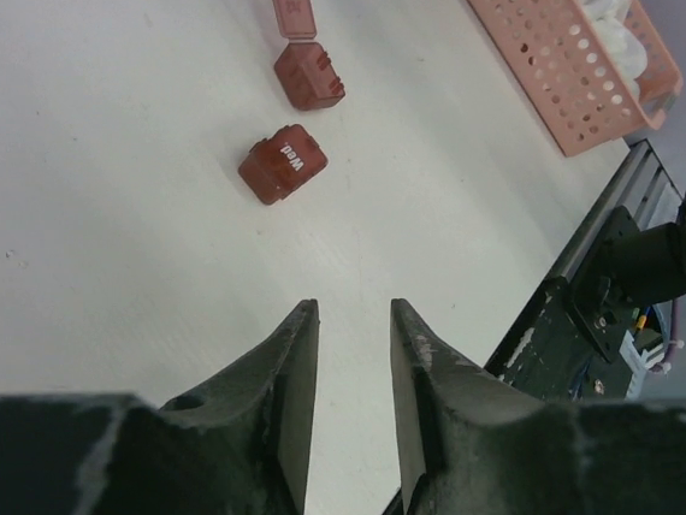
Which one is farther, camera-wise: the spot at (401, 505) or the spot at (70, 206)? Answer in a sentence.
Checking the spot at (401, 505) against the spot at (70, 206), the farther from the camera turns out to be the spot at (401, 505).

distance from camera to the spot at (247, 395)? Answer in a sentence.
Seen from the camera, the spot at (247, 395) lies at a depth of 79 millimetres.

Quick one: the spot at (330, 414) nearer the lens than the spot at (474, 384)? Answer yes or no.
No

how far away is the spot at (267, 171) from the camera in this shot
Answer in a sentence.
From the lens, the spot at (267, 171) is about 230 millimetres away.

